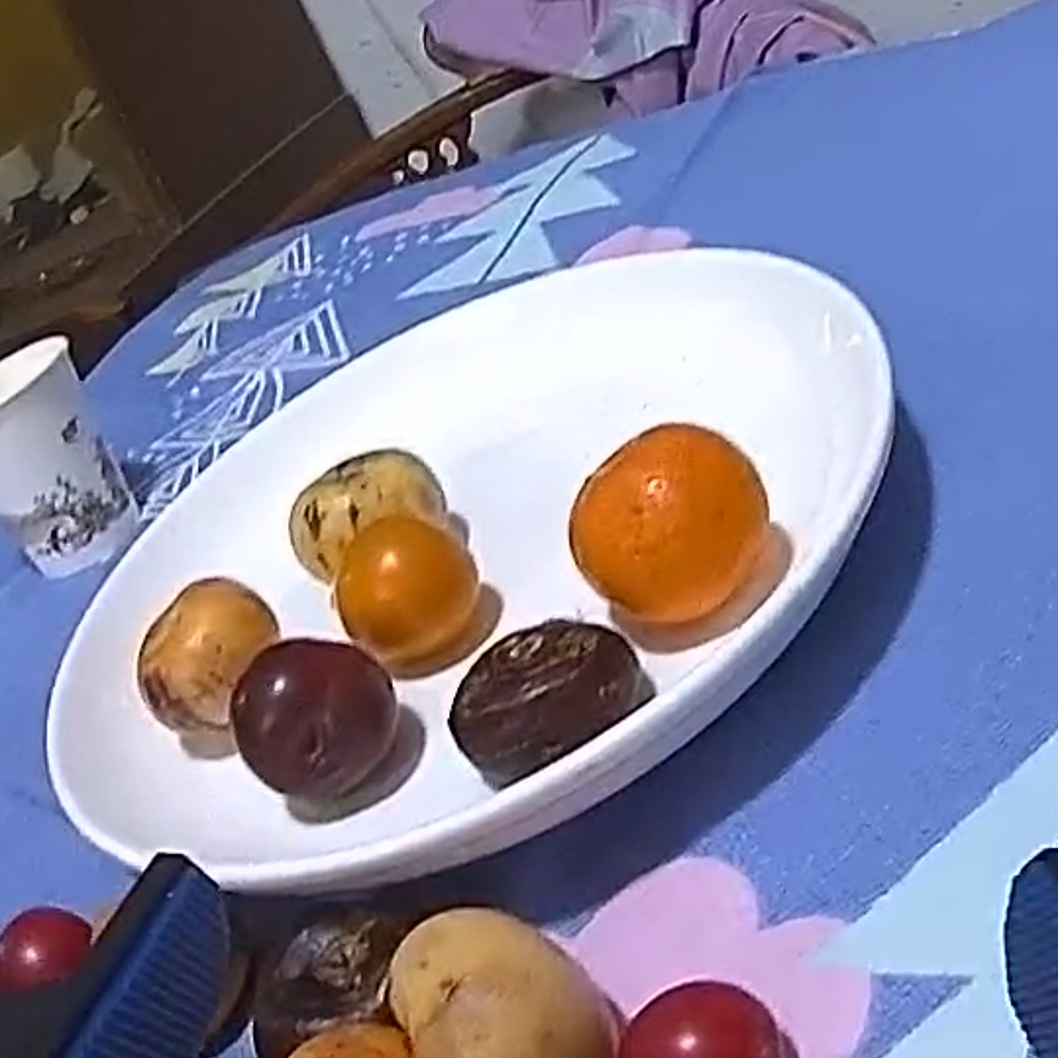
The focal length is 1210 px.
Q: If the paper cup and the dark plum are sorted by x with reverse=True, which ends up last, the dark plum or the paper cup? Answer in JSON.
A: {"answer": "the paper cup"}
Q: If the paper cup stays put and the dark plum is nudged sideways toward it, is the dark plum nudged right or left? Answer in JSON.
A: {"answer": "left"}
